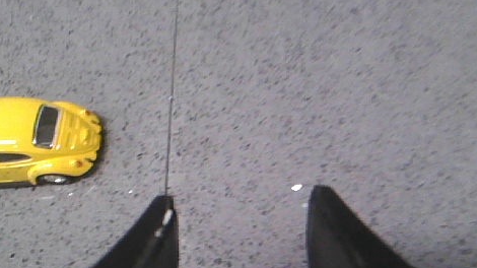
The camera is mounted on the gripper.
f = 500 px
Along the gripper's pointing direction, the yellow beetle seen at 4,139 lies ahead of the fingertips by 6 inches.
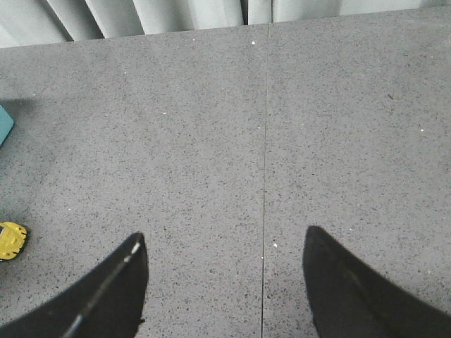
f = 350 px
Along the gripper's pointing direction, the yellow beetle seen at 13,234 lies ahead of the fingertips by 11 inches.
